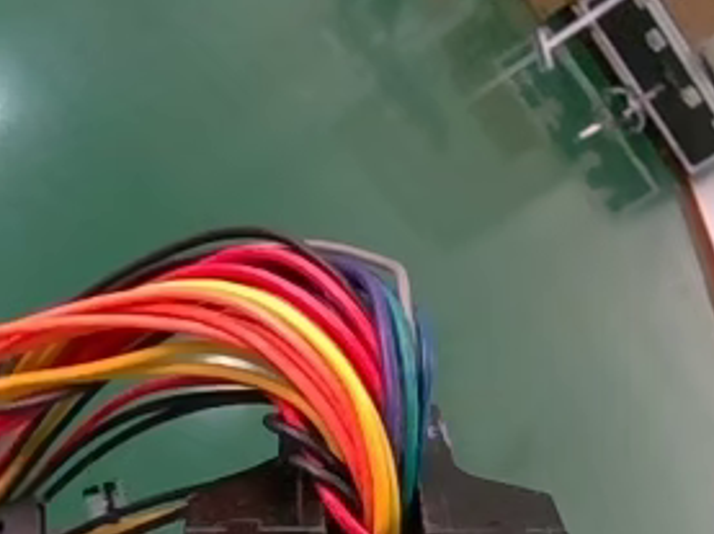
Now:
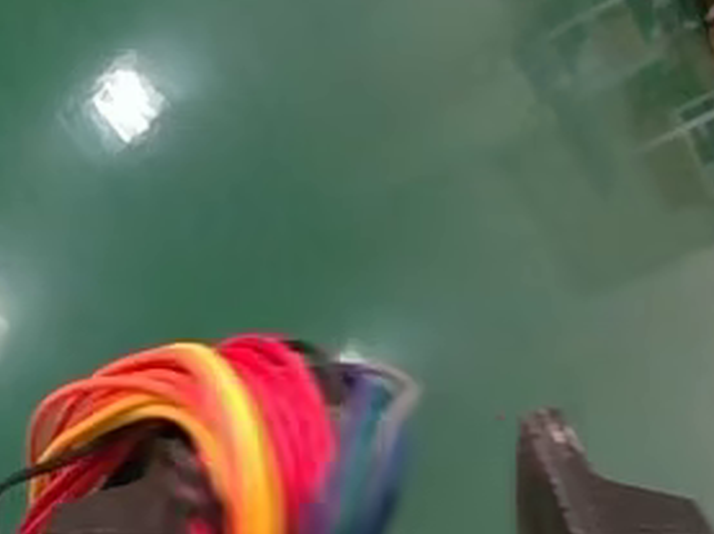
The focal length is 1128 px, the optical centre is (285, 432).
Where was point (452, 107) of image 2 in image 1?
[272, 77]
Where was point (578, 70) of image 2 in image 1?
[395, 30]
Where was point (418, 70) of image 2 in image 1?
[232, 45]
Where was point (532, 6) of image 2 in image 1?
out of view
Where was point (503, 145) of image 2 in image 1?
[330, 109]
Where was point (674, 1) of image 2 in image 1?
out of view
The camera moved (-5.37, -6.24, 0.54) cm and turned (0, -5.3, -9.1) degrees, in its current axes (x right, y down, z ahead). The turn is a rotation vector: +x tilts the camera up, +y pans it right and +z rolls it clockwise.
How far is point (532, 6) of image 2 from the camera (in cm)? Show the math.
Match in image 1: out of view, so can't triangulate
Estimated depth ≈ 400.5 cm
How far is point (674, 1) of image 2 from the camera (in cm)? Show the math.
Match in image 1: out of view, so can't triangulate
Estimated depth ≈ 581.7 cm
